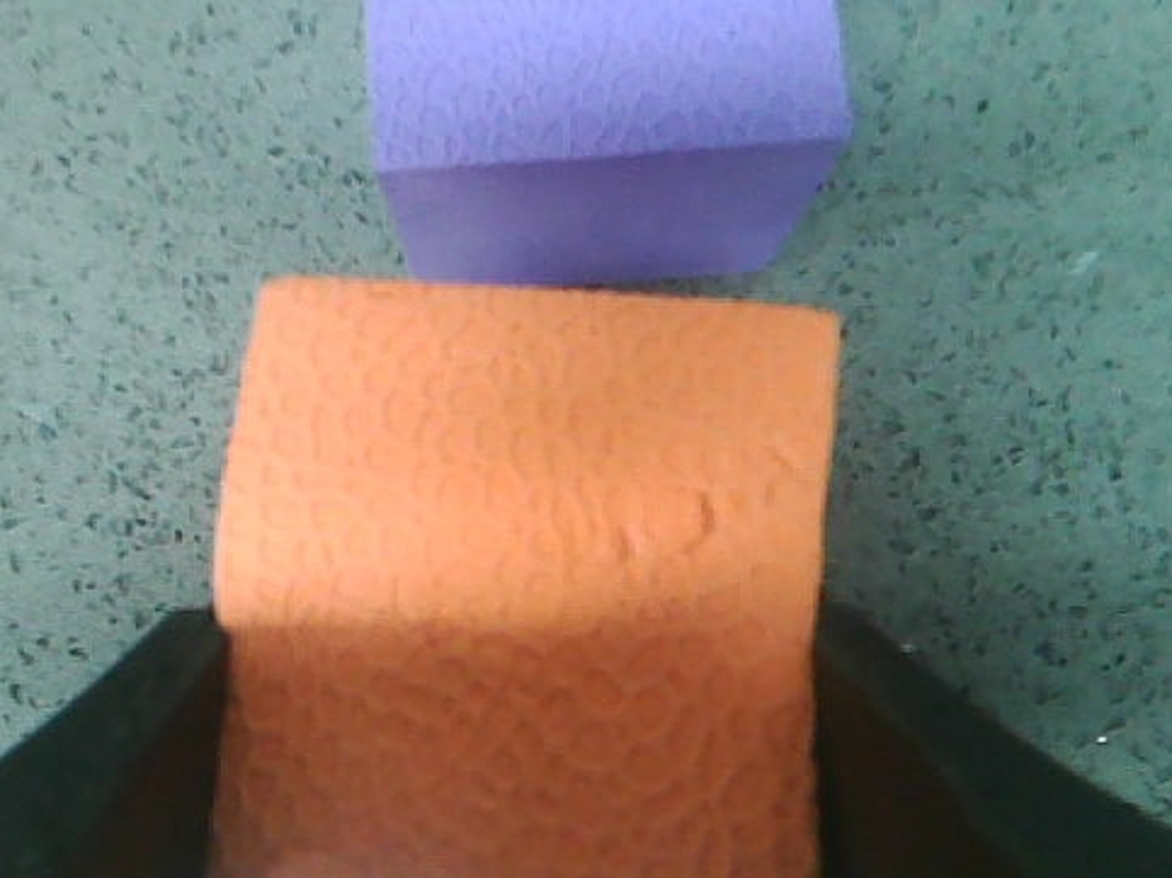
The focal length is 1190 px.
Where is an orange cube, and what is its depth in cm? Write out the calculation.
Location: (530, 614)
Endpoints: (214, 602), (813, 632)
Span in pixels = sqrt((813 - 214)**2 + (632 - 602)**2) = 600 px
True span ~ 5.4 cm
Distance from the camera = focal length * true span / span in pixels = 1190 * 5.4 / 600 = 10.7 cm
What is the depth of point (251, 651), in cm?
10.7
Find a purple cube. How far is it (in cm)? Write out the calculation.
Location: (590, 66)
Endpoints: (370, 83), (845, 83)
Span in pixels = 845 - 370 = 475 px
True span ~ 6.0 cm
Distance from the camera = focal length * true span / span in pixels = 1190 * 6.0 / 475 = 15.0 cm
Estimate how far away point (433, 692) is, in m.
0.105
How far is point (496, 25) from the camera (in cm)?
15.2
